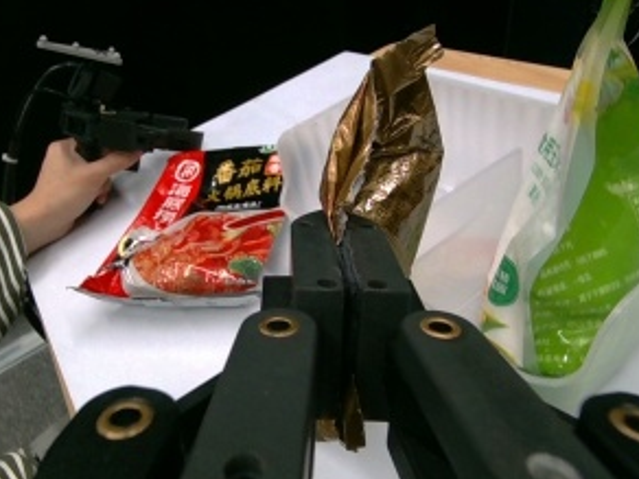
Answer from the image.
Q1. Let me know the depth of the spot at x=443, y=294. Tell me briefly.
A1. Measured from the camera, the spot at x=443, y=294 is 27.9 cm away.

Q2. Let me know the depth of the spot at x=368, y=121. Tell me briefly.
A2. Measured from the camera, the spot at x=368, y=121 is 11.5 cm away.

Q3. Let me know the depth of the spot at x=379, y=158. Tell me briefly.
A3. Measured from the camera, the spot at x=379, y=158 is 12.7 cm away.

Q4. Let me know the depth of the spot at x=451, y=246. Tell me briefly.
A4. Measured from the camera, the spot at x=451, y=246 is 26.7 cm away.

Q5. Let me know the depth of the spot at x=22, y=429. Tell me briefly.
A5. Measured from the camera, the spot at x=22, y=429 is 114.1 cm away.

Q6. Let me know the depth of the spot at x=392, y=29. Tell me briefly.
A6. Measured from the camera, the spot at x=392, y=29 is 159.0 cm away.

